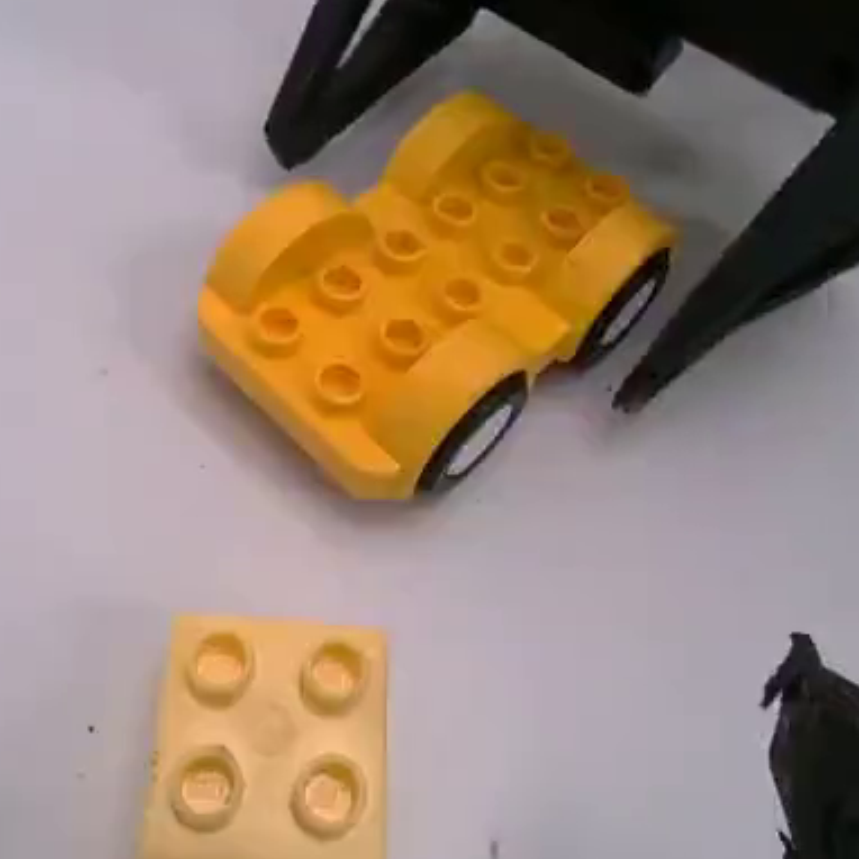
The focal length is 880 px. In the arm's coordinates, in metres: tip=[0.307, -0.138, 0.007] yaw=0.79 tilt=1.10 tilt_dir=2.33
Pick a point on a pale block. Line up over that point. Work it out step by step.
Pale block: pixel (266, 774)
Spot straight below the gripper: (335, 780)
Error right in the image ≈ -0.008 m
Error up in the image ≈ 0.000 m
Image right, in the arm's axes = (cos(yaw), sin(yaw)) = (cos(0.79), sin(0.79)) = (0.704, 0.710)
Image up, in the arm's axes = (-sin(yaw), cos(yaw)) = (-0.710, 0.704)
Move = error right * image right + error up * image up = -0.008 * (0.704, 0.710) + 0.000 * (-0.710, 0.704) = (-0.006, -0.006) m
New position = tip + move = (0.307, -0.138) + (-0.006, -0.006) = (0.301, -0.144) m
Length of the move = sqrt((-0.006)^2 + (-0.006)^2) = 0.008 m
Lined up before moving (within 0.02 m)? 0.008 < 0.02, so yes
